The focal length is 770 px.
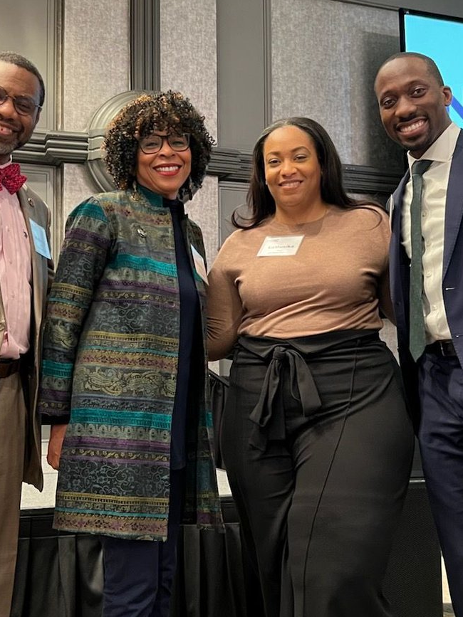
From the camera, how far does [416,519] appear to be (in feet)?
9.64

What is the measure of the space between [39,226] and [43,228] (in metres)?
0.05

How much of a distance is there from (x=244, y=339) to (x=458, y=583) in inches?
29.7

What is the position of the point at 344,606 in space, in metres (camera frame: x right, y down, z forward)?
(0.24, 0.63, 1.65)

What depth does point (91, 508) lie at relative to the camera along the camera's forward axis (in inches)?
68.9

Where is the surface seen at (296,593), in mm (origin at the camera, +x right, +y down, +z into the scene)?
(143, 628, 1704)

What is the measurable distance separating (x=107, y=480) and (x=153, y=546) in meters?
0.19

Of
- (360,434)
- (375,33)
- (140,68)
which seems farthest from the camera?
(375,33)

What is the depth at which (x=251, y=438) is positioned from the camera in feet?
5.95

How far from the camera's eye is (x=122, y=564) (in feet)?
5.79

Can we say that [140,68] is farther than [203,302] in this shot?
Yes

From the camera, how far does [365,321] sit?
73.3 inches

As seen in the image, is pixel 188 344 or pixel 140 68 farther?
pixel 140 68

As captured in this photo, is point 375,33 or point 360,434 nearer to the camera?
point 360,434

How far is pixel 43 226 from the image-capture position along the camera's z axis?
2070mm

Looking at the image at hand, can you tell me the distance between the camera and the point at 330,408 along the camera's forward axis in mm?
1778

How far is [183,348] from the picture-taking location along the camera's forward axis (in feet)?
6.24

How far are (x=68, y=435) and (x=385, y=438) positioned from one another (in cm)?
73

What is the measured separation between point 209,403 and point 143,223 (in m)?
0.48

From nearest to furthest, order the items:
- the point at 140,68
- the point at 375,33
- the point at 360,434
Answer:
the point at 360,434 → the point at 140,68 → the point at 375,33

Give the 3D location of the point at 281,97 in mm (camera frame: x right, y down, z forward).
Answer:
(331, -1395, 5152)

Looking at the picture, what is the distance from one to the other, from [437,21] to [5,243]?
435 cm

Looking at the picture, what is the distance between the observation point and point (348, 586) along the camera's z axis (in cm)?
165
